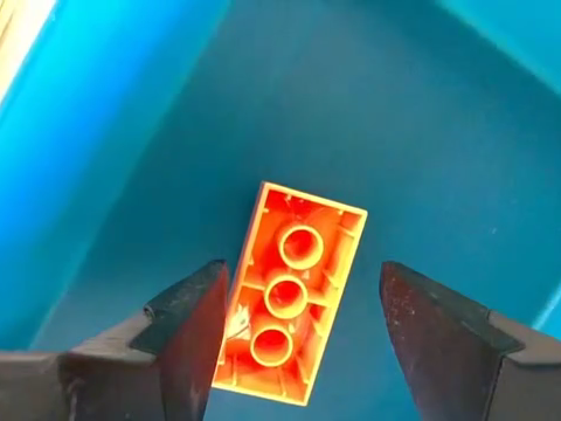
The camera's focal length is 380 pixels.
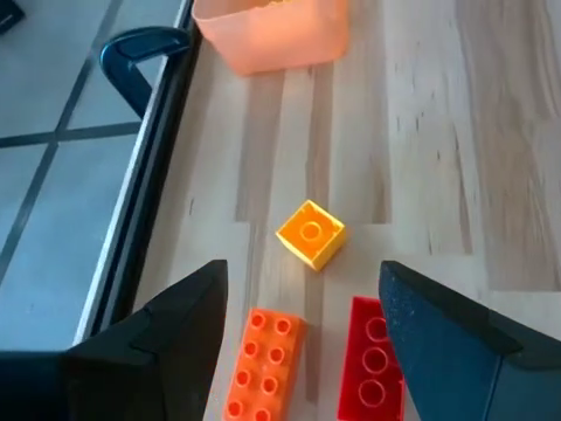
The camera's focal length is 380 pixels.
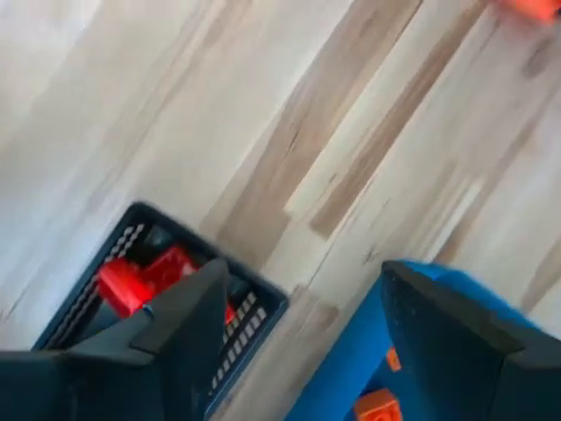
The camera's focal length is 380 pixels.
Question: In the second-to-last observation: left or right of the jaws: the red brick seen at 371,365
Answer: Right

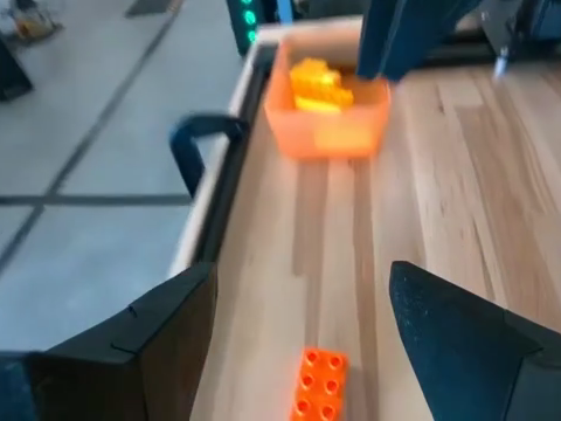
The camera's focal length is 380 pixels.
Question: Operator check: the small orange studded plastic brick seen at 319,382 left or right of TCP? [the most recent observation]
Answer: Right

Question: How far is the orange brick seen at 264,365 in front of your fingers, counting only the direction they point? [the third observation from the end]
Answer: Around 7.5 cm

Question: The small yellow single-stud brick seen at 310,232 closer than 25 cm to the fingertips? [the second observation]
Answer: Yes

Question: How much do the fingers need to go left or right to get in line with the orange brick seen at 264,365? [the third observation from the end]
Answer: 1.7 cm to the left

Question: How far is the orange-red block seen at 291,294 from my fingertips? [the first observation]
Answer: Around 1.7 cm

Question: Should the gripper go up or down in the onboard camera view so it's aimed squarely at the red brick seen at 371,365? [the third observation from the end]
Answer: Down

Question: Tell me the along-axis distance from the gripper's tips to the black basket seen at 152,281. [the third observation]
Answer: Around 12.6 cm

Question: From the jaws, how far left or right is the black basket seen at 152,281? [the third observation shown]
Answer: 9.3 cm to the left

